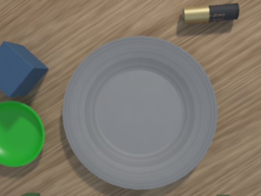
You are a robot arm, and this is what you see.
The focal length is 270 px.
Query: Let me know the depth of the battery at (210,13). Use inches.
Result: About 13.4 in.
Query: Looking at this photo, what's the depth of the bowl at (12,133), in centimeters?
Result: About 39.2 cm.
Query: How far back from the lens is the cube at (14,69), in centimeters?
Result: About 33.6 cm.
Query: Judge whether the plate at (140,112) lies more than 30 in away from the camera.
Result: Nope.
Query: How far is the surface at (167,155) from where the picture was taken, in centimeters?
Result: About 37.3 cm.
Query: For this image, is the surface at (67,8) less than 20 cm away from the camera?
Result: Nope.
